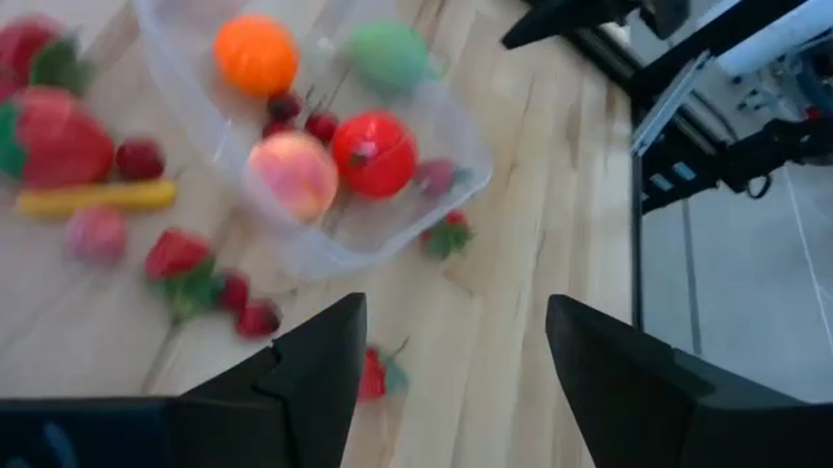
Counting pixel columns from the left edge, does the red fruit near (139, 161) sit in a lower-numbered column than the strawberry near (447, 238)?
Yes
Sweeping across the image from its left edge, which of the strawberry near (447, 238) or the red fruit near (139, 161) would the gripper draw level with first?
The red fruit
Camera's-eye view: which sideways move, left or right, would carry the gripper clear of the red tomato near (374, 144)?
Right
